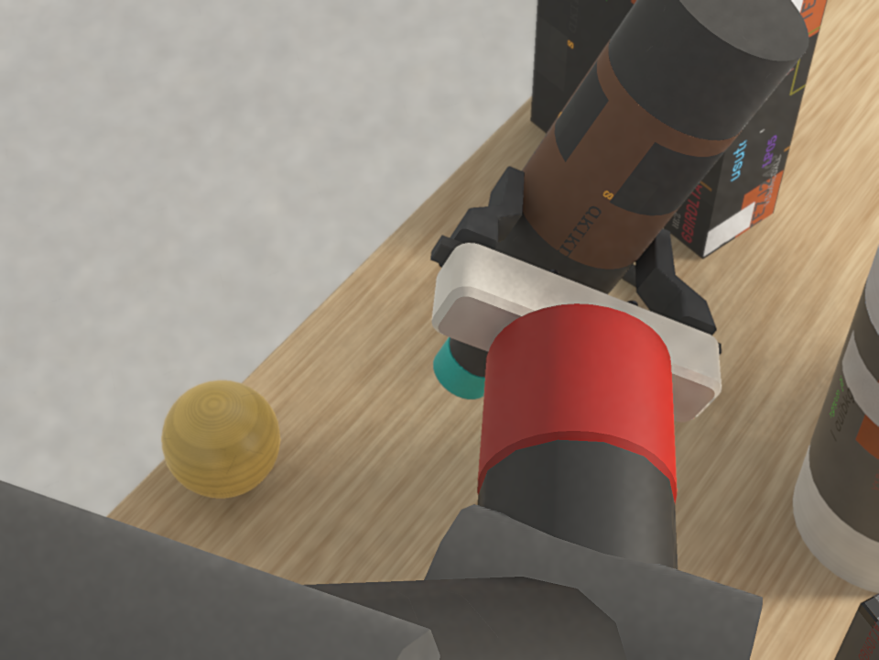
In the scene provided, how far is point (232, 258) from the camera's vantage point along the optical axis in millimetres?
1818

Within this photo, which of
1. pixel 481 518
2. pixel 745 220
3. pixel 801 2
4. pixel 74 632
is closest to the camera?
pixel 74 632

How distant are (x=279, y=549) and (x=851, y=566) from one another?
26.7 centimetres

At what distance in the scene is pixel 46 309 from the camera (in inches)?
69.52

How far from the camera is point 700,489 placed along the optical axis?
0.689 meters

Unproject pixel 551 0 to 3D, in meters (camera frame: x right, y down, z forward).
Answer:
(0.062, -0.183, 0.777)

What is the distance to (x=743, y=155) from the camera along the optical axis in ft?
2.416

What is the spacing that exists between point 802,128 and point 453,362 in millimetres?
334

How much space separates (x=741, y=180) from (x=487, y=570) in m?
0.404

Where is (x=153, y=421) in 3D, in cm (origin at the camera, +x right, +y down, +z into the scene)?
(-33.8, 10.8, 165.5)

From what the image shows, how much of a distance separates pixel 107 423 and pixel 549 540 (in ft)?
4.270

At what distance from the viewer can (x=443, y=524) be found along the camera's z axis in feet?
2.223

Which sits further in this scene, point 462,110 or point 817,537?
point 462,110

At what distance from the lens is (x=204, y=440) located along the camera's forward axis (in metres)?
0.648

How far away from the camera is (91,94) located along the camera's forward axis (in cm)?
202.3

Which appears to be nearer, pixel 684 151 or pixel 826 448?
pixel 684 151

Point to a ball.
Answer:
(221,438)

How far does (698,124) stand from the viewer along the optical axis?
503mm
